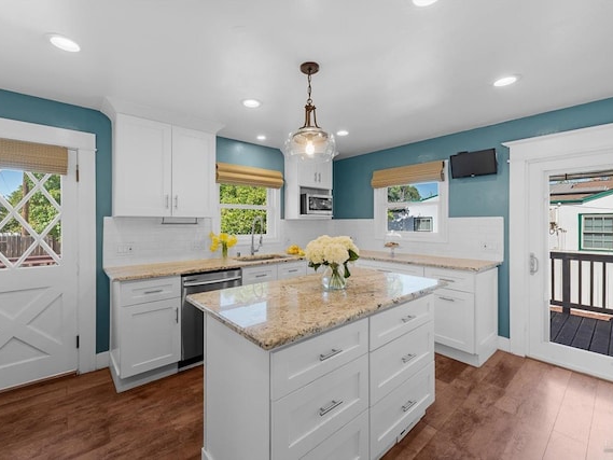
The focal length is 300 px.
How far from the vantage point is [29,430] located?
1930 mm

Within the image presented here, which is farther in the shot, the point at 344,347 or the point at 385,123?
the point at 385,123

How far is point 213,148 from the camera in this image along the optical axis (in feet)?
10.6

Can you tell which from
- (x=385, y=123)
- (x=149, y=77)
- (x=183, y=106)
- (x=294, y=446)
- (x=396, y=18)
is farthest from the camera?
(x=385, y=123)

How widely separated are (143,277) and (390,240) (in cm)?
315

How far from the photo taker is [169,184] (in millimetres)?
2936

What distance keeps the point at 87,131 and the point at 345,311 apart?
2.86m

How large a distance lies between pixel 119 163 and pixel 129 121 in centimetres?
40

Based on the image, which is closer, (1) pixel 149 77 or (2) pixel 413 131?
(1) pixel 149 77

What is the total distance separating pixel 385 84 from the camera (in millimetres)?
2372

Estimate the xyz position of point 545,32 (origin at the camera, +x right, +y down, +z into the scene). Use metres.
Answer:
(1.35, -1.12, 1.75)

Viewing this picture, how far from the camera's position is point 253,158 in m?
3.98

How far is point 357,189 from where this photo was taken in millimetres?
4770

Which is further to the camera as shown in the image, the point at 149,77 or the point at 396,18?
the point at 149,77

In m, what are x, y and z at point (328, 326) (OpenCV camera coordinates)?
(0.09, 0.42, 1.30)

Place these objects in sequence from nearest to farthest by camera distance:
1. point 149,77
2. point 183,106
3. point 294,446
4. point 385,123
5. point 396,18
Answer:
point 294,446 < point 396,18 < point 149,77 < point 183,106 < point 385,123

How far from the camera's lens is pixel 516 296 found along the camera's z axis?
10.4 feet

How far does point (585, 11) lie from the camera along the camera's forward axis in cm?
158

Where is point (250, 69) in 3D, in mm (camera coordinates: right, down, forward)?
(-396, -1125, 2098)

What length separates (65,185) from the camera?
8.62 feet

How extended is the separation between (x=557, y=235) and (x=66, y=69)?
15.6ft

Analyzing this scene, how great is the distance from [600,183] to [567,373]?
1785mm

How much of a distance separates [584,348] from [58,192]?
5.06 metres
